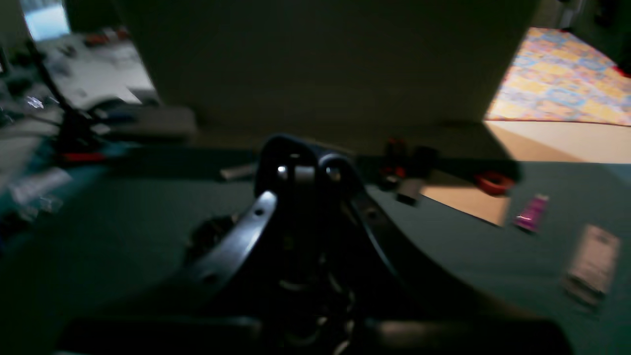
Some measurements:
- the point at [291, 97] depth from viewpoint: 57 cm
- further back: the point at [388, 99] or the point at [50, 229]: the point at [388, 99]
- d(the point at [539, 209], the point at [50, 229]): 72 cm
